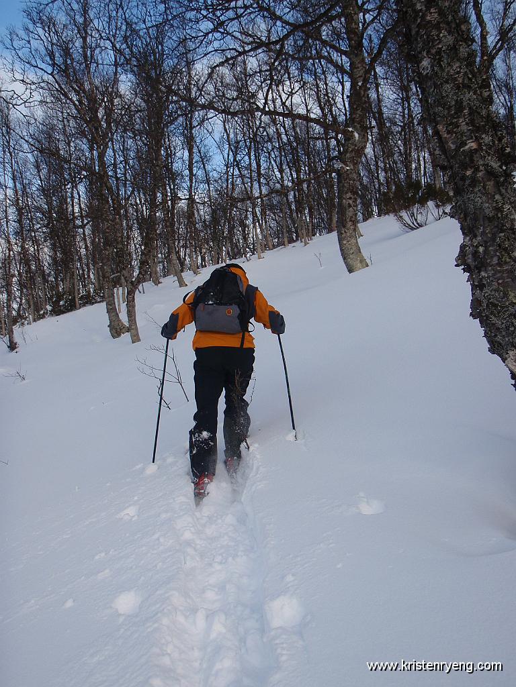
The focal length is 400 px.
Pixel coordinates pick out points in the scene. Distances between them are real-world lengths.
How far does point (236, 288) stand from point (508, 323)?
6.77 feet

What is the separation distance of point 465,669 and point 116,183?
1400 centimetres

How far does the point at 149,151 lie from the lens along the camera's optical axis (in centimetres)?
1082

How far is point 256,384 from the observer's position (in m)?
4.76

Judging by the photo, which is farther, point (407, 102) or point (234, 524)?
point (407, 102)

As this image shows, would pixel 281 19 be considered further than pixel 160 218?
No

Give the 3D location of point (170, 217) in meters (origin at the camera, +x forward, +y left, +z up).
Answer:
(18.56, 4.03, 5.83)

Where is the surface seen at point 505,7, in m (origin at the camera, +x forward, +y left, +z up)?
(10.97, -6.77, 9.19)

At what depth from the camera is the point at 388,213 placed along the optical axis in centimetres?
1791

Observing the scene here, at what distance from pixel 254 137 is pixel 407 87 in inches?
462

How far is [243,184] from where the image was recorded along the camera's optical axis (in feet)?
70.4

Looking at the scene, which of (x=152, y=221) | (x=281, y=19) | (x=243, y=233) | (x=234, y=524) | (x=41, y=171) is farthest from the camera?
(x=243, y=233)

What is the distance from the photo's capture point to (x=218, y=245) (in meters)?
25.6

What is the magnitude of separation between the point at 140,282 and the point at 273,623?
33.8ft

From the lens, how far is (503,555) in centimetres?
153

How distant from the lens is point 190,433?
316 cm

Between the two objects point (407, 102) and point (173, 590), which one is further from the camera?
point (407, 102)

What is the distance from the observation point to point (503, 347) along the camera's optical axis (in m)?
1.78

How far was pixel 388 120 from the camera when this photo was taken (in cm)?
1844

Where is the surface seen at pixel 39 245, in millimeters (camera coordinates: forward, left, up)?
(22266, 12100, 5463)

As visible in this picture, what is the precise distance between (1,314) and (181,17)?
22.2 m

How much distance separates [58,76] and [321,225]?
26.7 m

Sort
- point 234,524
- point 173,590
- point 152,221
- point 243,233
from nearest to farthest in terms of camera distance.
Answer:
point 173,590 < point 234,524 < point 152,221 < point 243,233
